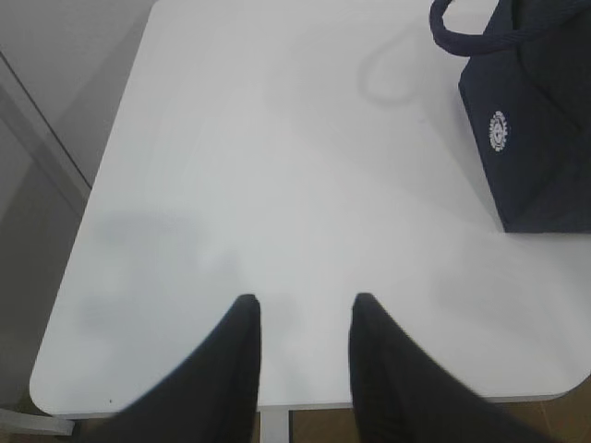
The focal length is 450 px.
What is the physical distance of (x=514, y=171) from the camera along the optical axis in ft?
1.215

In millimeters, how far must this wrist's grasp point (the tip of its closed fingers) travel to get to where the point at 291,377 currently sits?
228

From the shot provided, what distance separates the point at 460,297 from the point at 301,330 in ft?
0.428

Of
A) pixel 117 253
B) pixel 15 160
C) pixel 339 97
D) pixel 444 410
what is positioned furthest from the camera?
pixel 15 160

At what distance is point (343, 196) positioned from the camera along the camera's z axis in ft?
1.401

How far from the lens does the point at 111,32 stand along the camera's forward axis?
61.8 centimetres

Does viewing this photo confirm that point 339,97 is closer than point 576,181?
No

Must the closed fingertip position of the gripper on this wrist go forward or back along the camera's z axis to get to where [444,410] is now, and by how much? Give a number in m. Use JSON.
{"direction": "back", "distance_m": 0.050}

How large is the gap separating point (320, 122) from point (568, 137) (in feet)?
0.798

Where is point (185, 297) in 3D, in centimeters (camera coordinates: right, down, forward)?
(-8.9, 7.3, 36.6)

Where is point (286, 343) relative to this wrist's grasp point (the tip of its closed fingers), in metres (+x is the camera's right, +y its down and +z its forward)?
(-0.009, 0.069, 0.224)

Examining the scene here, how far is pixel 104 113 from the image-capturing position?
28.39 inches

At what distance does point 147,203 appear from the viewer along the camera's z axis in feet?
1.384

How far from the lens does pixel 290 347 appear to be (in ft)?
1.125

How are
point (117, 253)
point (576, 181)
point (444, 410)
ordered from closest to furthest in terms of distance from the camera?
1. point (444, 410)
2. point (576, 181)
3. point (117, 253)

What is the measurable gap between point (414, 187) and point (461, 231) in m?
0.059

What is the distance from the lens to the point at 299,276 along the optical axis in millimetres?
377

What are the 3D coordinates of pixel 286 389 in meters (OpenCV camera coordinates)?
(-0.006, 0.131, 0.325)

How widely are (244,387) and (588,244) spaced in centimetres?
39.0

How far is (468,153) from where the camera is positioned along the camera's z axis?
1.482 feet

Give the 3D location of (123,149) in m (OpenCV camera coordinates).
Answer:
(-0.175, -0.057, 0.463)

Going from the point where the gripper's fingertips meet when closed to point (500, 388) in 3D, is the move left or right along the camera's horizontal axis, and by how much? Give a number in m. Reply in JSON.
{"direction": "right", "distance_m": 0.141}

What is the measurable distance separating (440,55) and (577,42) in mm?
271

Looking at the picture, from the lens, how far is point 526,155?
35.0 centimetres

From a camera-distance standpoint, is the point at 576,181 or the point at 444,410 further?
the point at 576,181

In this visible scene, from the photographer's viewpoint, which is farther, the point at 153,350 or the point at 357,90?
the point at 357,90

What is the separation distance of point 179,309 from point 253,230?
93mm
